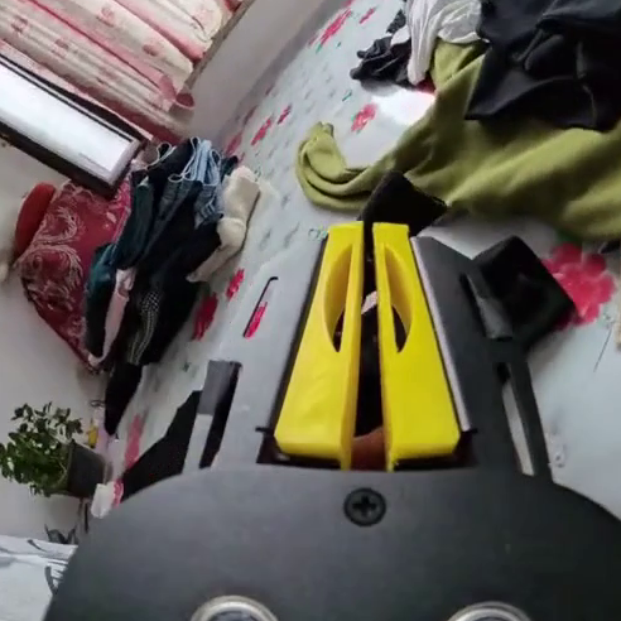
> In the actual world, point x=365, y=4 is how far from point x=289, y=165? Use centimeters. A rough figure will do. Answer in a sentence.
Point x=365, y=4 and point x=289, y=165 sit about 74cm from each other.
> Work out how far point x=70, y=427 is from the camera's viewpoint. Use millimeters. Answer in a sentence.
The range from the camera to point x=70, y=427 is 1102mm.
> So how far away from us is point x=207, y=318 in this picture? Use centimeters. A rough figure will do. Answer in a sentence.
Looking through the camera, point x=207, y=318 is about 86cm away.
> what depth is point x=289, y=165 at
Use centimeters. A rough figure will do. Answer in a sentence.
Measured from the camera, point x=289, y=165 is 80cm away.
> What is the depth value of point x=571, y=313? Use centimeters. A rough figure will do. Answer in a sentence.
Point x=571, y=313 appears at a camera distance of 22cm.
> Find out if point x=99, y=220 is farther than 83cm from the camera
Yes
